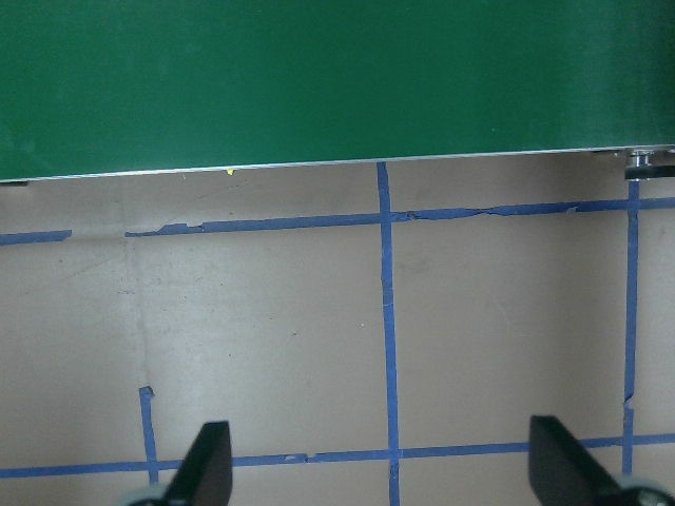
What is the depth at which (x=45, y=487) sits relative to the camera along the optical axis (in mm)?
502

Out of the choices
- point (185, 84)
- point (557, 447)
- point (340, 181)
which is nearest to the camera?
point (557, 447)

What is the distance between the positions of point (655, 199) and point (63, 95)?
535 mm

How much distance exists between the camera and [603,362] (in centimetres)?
48.9

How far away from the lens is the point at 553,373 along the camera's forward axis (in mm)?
490

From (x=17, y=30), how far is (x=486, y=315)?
18.65 inches

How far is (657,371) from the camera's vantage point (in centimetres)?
49.1

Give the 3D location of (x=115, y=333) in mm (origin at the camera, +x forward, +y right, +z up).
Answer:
(483, -224, -81)

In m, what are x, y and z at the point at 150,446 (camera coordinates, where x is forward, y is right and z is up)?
(0.498, -0.196, -0.199)

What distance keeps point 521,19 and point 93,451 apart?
0.56 metres

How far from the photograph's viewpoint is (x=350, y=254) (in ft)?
1.56

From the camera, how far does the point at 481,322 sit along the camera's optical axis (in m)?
0.48

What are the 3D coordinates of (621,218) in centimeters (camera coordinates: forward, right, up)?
(47.2, 27.1, 3.2)

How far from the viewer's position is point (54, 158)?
15.33 inches

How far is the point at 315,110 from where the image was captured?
0.39 m

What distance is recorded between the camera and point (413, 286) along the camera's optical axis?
1.570 feet

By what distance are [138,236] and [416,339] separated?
0.29 m

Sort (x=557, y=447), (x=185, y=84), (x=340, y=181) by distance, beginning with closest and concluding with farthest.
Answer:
(x=557, y=447) < (x=185, y=84) < (x=340, y=181)

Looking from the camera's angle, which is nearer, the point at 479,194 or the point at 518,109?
the point at 518,109

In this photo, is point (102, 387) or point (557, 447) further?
point (102, 387)

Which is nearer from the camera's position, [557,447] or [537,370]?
[557,447]

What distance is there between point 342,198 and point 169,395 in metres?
0.26

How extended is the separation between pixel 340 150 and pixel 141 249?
22.4 centimetres
